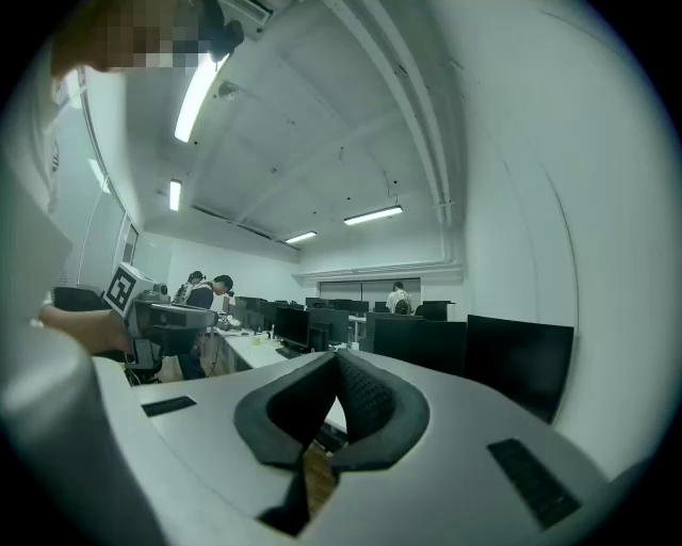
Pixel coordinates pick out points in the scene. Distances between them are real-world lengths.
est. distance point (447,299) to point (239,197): 5.35m
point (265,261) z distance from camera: 4.86m
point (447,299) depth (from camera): 3.22m
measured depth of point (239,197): 3.25m
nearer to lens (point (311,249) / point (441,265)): point (441,265)
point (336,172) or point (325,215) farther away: point (325,215)
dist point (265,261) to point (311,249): 1.64m
